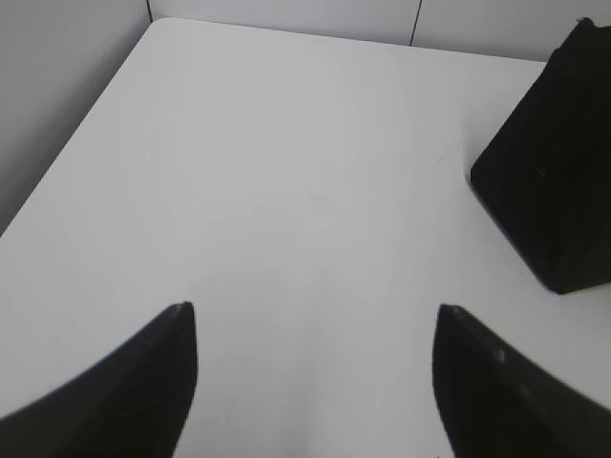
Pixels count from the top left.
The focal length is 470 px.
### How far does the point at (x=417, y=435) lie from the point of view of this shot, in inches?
It's roughly 11.4 in from the lens.

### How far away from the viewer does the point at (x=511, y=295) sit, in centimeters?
36.0 cm, roughly.

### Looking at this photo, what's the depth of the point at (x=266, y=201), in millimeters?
403 mm or so.

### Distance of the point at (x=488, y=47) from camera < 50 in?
Yes

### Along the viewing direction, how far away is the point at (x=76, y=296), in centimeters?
It's roughly 32.5 cm from the lens.

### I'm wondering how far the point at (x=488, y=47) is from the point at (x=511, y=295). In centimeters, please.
That's roughly 40.9 cm.

